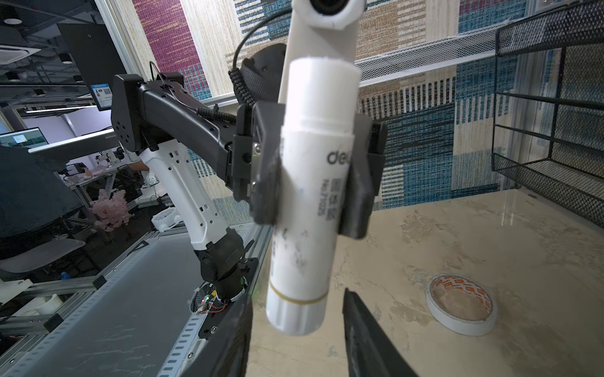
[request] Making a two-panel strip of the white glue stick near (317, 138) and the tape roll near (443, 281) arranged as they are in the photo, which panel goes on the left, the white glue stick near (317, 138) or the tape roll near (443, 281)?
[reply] the white glue stick
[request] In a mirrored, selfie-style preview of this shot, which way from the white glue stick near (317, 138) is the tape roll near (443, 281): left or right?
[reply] left
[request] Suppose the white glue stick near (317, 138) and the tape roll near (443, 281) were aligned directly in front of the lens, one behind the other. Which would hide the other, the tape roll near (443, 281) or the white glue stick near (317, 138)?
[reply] the white glue stick
